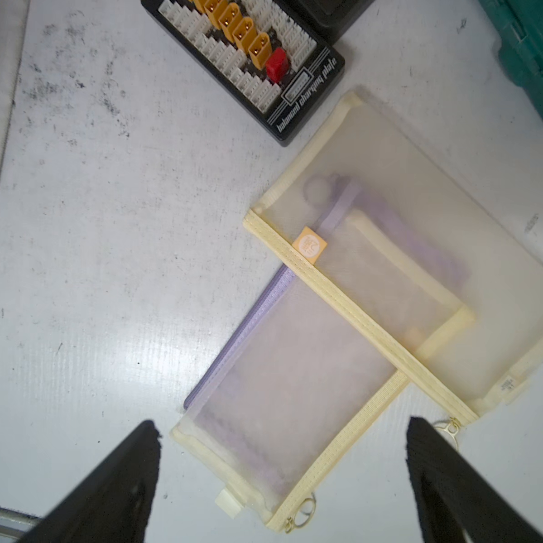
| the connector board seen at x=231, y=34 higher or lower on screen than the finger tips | higher |
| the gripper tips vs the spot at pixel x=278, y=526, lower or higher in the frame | higher |
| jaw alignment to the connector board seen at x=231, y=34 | left 0.03m, up 0.13m |
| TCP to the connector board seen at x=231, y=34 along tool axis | 0.20m |
